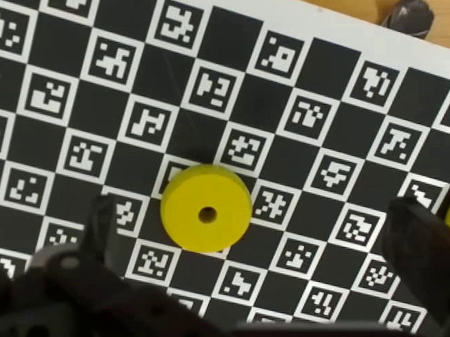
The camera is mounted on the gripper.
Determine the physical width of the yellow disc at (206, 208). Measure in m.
Close to 0.037 metres.

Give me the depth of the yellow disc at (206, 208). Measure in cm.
Close to 20.9 centimetres.

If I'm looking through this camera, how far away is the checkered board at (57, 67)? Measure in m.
Estimated at 0.189 metres.

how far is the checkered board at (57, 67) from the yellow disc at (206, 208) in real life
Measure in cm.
I'd say 8.3 centimetres.

